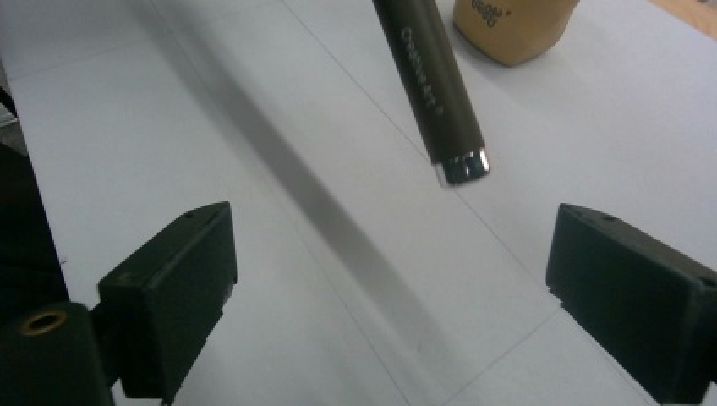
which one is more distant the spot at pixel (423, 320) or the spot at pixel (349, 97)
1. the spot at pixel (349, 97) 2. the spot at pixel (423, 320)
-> 1
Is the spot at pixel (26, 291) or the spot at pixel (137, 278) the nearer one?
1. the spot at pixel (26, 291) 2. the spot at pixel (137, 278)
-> 2
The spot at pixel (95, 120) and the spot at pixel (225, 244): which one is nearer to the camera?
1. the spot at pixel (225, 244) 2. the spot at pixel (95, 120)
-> 1
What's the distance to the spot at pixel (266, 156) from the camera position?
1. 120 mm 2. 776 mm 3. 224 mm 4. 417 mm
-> 3
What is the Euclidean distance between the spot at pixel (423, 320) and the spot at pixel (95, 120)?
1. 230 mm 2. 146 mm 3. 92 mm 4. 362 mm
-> 1
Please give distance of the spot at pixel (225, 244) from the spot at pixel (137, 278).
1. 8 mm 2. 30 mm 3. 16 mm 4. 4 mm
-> 2
